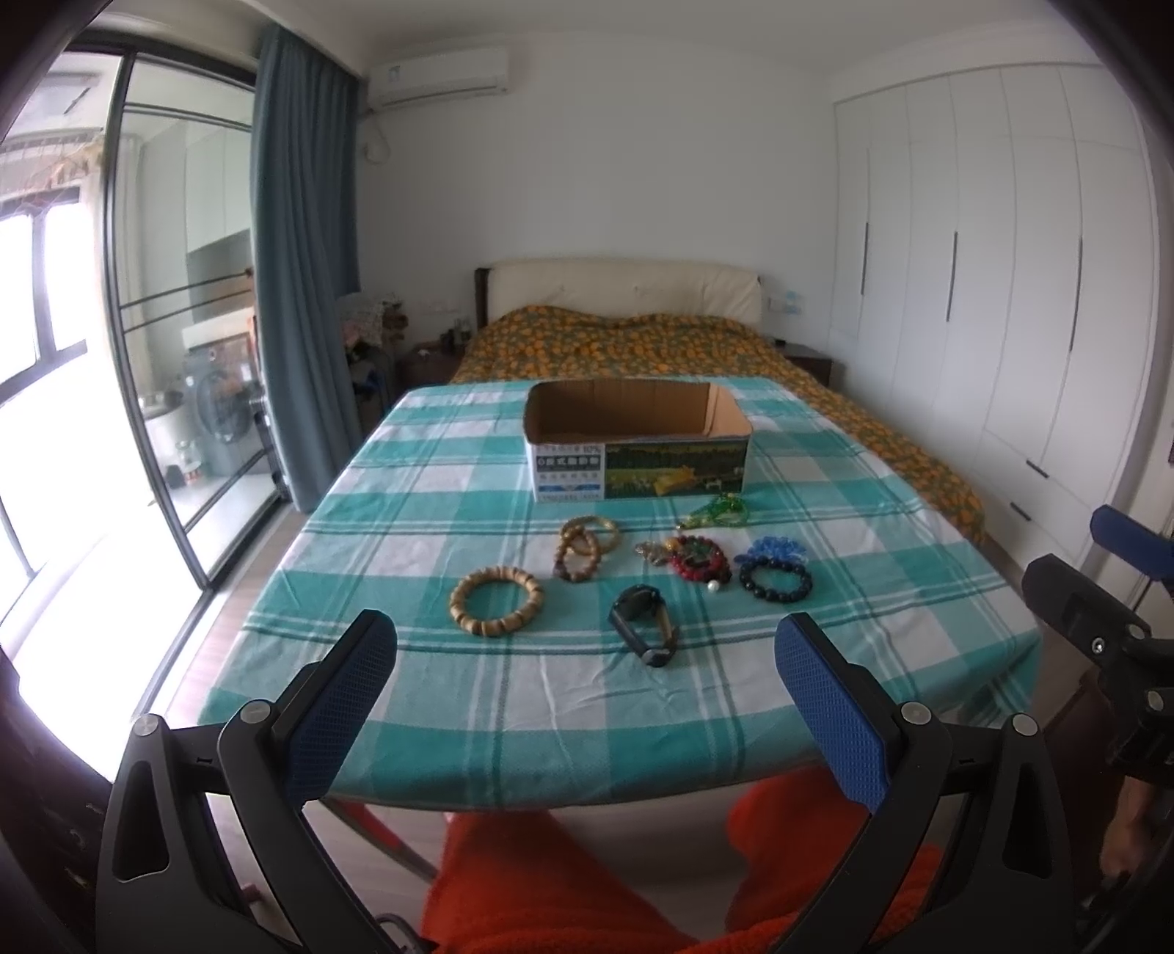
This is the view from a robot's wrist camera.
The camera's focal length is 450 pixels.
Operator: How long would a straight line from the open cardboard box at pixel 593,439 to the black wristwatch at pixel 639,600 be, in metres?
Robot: Estimated: 0.387 meters.
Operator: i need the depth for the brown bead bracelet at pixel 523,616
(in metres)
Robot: Maybe 0.384 meters.
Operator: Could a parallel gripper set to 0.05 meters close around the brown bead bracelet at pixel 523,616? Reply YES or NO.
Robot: NO
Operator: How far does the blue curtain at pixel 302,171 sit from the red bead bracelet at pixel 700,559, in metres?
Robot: I'd say 2.184 meters.
